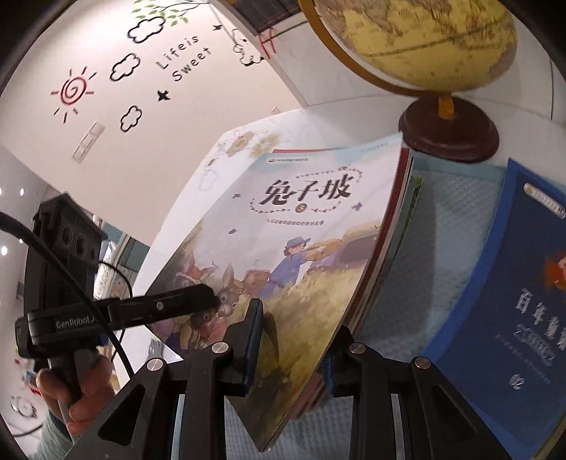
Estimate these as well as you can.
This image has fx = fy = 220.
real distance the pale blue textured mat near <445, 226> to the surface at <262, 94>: 72 inches
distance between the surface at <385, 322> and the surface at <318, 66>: 15 inches
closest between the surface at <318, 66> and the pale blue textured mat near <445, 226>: the pale blue textured mat near <445, 226>
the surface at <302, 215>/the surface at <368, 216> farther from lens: the surface at <302, 215>
